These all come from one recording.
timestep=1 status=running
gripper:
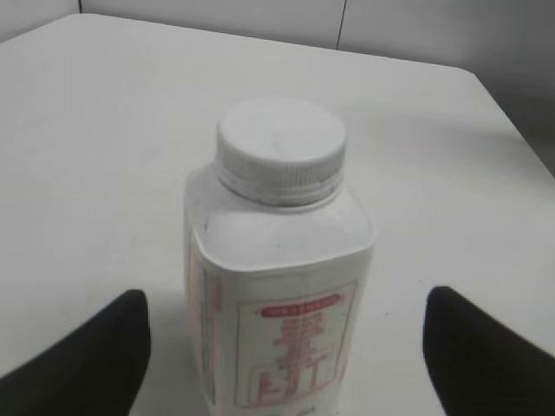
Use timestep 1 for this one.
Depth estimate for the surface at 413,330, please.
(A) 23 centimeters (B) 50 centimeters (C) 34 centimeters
A
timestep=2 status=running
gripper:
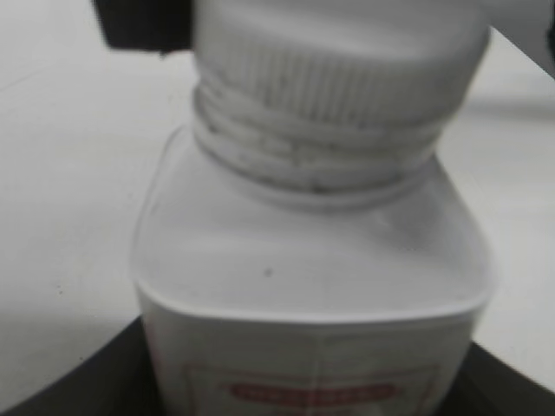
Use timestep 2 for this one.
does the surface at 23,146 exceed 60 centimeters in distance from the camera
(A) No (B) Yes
A
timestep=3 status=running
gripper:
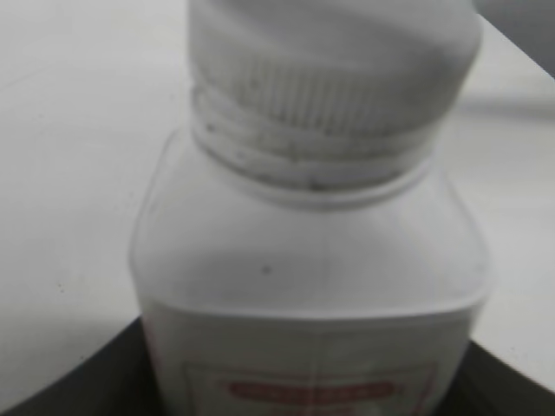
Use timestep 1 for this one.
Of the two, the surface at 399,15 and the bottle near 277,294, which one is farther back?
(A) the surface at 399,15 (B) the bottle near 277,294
A
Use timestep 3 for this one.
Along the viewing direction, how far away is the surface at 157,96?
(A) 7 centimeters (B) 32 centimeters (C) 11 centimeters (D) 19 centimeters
B
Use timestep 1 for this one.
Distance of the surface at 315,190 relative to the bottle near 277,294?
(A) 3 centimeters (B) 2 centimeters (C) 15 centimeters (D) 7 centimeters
A
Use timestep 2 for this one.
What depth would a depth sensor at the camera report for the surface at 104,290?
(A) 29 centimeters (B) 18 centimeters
B
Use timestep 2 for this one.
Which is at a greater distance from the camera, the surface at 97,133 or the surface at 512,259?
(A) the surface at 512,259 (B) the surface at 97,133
B
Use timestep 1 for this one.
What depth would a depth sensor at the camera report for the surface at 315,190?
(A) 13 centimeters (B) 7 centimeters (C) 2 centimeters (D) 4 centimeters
A
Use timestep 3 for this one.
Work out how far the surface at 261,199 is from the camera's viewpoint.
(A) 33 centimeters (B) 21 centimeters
B
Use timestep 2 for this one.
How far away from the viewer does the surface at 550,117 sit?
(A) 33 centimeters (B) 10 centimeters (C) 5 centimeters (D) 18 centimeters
A
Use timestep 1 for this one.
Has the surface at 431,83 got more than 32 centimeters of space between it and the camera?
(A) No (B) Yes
B
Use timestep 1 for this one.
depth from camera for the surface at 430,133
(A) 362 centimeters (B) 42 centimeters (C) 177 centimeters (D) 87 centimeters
B
